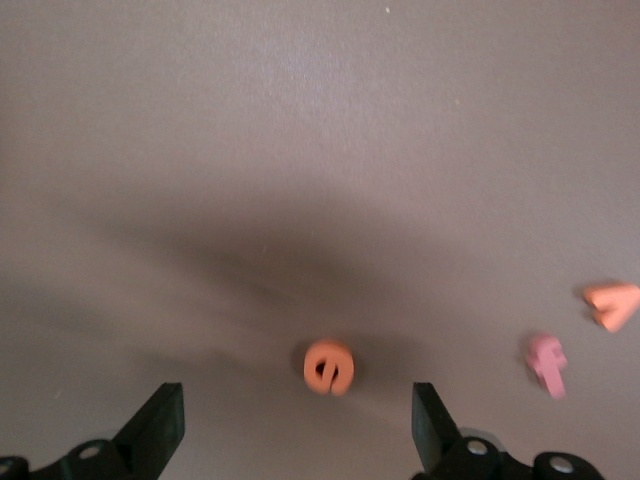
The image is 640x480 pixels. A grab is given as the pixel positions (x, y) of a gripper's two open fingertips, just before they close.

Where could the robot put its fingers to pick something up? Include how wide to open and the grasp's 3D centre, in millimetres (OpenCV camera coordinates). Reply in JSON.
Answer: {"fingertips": [[509, 368], [579, 356]], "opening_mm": 38, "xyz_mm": [119, 64, 207]}

